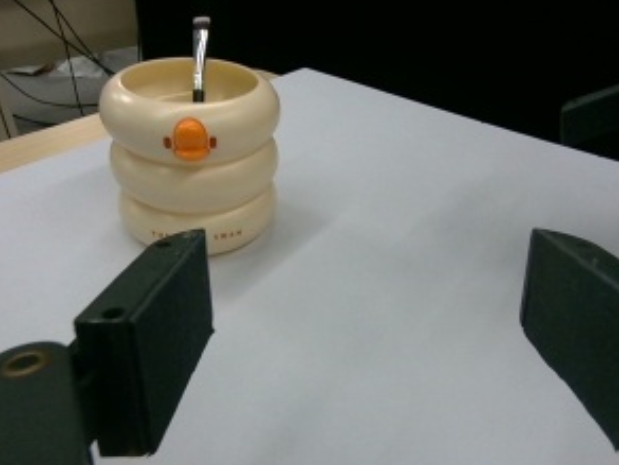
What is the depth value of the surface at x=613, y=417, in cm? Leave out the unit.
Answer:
7.3
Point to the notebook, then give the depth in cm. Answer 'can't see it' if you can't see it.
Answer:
can't see it
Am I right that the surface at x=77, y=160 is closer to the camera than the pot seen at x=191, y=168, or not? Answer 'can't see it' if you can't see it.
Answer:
no
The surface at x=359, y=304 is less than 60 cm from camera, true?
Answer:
yes
